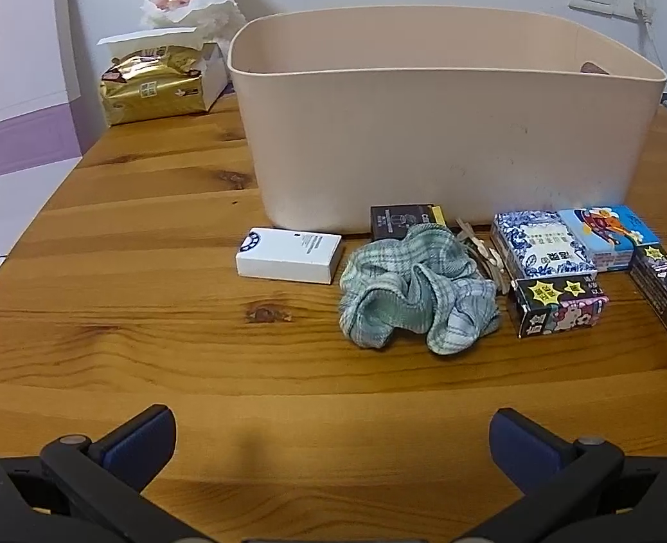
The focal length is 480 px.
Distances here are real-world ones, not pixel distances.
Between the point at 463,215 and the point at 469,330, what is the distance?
10.4 centimetres

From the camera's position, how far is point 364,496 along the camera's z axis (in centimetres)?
18.8

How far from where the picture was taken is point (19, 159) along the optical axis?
669mm

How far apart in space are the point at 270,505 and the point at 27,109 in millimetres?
733

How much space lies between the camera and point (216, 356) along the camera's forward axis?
0.253 meters

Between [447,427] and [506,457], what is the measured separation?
91 millimetres

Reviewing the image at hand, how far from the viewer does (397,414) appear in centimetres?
21.9

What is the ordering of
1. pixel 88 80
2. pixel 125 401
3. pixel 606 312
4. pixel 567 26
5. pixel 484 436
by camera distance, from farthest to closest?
1. pixel 88 80
2. pixel 567 26
3. pixel 606 312
4. pixel 125 401
5. pixel 484 436

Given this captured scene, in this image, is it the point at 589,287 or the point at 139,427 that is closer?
the point at 139,427

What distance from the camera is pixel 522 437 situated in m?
0.115

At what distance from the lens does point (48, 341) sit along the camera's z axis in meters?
0.267

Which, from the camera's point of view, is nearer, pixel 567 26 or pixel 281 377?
pixel 281 377

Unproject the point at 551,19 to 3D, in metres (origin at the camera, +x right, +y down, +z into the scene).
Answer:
(0.206, -0.243, 0.380)

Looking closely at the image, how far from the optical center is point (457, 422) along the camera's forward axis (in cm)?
21.2

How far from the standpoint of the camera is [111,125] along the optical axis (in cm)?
53.1

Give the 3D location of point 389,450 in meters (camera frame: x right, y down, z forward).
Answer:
(0.025, 0.080, 0.204)

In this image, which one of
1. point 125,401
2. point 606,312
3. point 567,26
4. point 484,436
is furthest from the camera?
point 567,26

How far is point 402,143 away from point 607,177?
0.498 feet

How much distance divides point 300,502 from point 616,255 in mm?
240

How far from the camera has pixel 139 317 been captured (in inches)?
10.99

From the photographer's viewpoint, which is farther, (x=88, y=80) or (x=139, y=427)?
(x=88, y=80)

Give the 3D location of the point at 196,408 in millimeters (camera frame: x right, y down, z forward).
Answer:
(-69, 68, 227)

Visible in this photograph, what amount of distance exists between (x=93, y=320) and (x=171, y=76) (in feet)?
1.121
